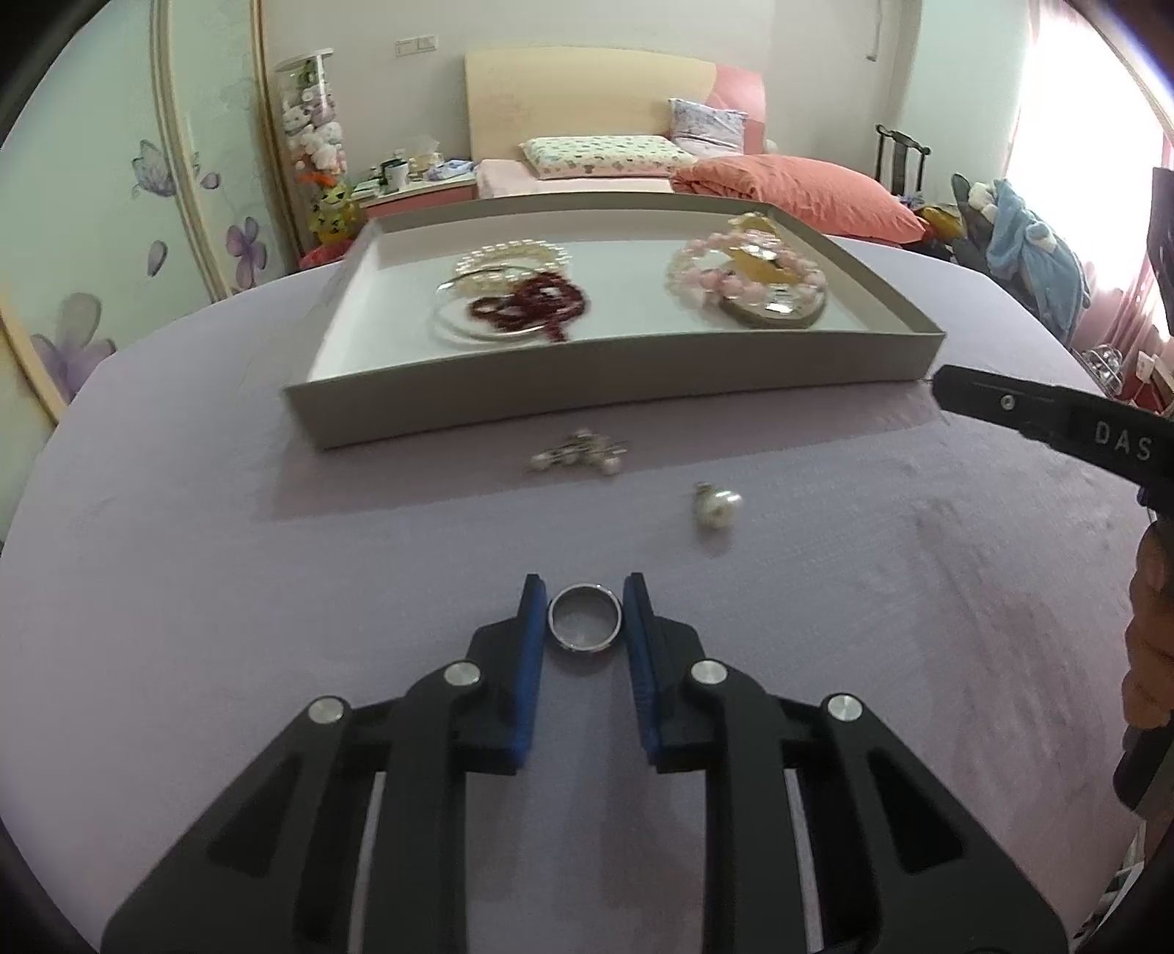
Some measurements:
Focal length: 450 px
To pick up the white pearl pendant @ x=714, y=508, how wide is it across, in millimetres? 15 mm.
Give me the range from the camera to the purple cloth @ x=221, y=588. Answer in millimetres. 121 mm.
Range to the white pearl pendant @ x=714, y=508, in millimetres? 141 mm.
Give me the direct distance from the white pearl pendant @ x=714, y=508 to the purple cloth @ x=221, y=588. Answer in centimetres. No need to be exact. 18 cm.
